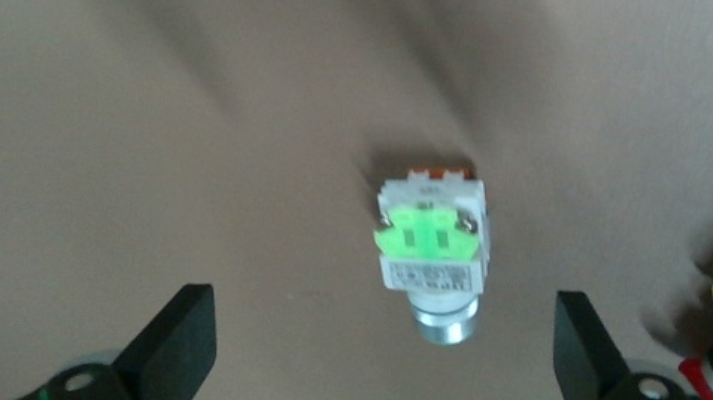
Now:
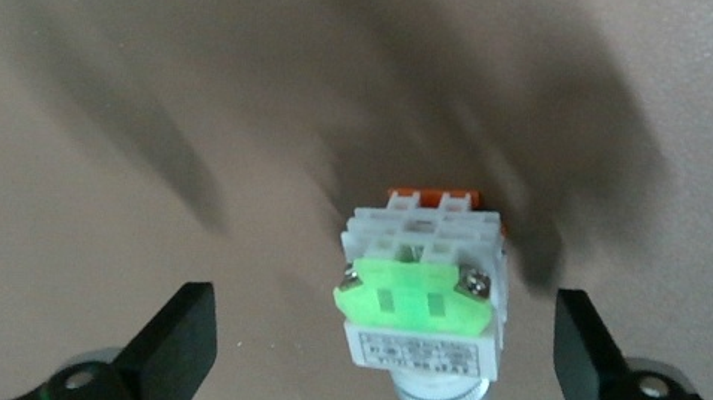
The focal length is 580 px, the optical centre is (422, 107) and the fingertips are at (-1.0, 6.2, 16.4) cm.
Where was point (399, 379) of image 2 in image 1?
[414, 299]
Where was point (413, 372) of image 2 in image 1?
[426, 291]
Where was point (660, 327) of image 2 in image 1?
[594, 265]
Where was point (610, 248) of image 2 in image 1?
[558, 207]
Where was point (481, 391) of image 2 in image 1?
[472, 307]
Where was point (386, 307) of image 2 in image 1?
[409, 243]
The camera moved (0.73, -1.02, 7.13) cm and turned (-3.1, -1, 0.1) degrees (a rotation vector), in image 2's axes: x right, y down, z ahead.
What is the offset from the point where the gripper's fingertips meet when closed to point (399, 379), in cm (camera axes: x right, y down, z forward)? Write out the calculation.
Same point in image 1: (414, 299)
Lens distortion: small
With the camera's turn undone = (414, 299) rotated by (3.1, 1, -0.1) degrees = (424, 265)
Shift in y = 265 - 379 = -114 px
Pixels from centre = 265 - 107 = 158 px
Depth = (focal length * move down - pixels from centre * move ahead) / shift = (580 * (-1.02) - 158 * 7.13) / (-114) = (-591.6 - 1126.54) / (-114) = -1718.14 / (-114) = 15.1 cm
Right of the camera = (x - centre x) * depth / focal length = (399 - 422) * 15.1 / 580 = -0.6 cm
Down from the camera = (y - centre y) * depth / focal length = (379 - 107) * 15.1 / 580 = 7.1 cm
From the fingertips = (right, down, depth) - fingertips = (-0.6, 7.1, 15.1) - (-1.0, 6.2, 16.4) = (0.4, 0.9, -1.3) cm
Would closing now pinch that exact spot? yes
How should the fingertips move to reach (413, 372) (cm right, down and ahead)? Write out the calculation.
Same point in image 1: (426, 291)
Lens distortion: small
With the camera's turn undone = (426, 291) rotated by (3.1, 1, -0.1) degrees = (436, 257)
Shift in y = 257 - 372 = -115 px
Pixels from centre = 257 - 107 = 150 px
Depth = (focal length * move down - pixels from centre * move ahead) / shift = (580 * (-1.02) - 150 * 7.13) / (-115) = (-591.6 - 1069.5) / (-115) = -1661.1 / (-115) = 14.4 cm
Right of the camera = (x - centre x) * depth / focal length = (413 - 422) * 14.4 / 580 = -0.2 cm
Down from the camera = (y - centre y) * depth / focal length = (372 - 107) * 14.4 / 580 = 6.6 cm
From the fingertips = (right, down, depth) - fingertips = (-0.2, 6.6, 14.4) - (-1.0, 6.2, 16.4) = (0.8, 0.4, -2.0) cm
Would closing now pinch that exact spot? yes
